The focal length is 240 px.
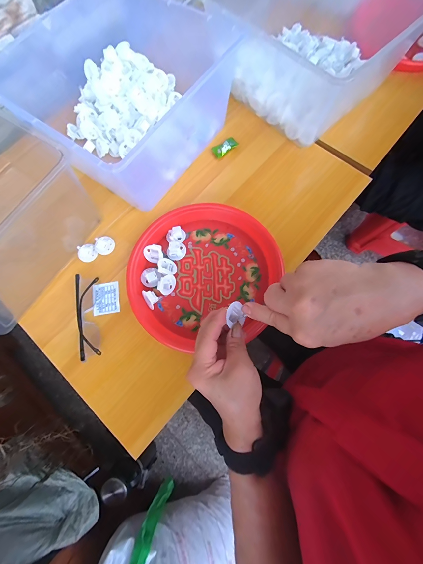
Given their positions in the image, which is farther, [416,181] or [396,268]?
[416,181]

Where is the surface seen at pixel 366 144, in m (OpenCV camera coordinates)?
(0.425, -0.378, 0.662)

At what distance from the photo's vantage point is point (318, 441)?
0.210 metres

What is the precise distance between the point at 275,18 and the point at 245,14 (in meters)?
0.075

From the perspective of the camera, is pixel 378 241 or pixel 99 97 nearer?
pixel 99 97

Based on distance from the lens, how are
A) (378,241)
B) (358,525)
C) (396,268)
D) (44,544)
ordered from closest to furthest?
(358,525)
(396,268)
(44,544)
(378,241)

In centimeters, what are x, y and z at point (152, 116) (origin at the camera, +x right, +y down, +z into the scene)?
(-11.1, -31.1, 45.4)

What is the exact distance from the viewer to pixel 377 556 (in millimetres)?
143

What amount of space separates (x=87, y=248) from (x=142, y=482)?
0.605 metres

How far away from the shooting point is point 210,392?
237mm

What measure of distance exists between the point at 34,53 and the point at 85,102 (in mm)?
128

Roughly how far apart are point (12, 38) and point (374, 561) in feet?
2.630

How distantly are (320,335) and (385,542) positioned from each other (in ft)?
0.417

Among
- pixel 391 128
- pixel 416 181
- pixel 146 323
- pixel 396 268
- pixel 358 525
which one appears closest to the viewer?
pixel 358 525

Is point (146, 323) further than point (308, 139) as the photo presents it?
No

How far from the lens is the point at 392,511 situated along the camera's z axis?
0.155 meters

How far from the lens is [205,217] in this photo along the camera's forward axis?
1.350ft

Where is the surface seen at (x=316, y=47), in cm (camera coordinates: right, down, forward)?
(20.2, -45.1, 46.5)

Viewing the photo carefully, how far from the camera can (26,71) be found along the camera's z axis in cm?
46.8

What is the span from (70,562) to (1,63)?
0.924 meters

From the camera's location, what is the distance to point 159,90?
45.8 cm

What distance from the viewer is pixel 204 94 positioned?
1.533 feet

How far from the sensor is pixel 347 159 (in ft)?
1.481
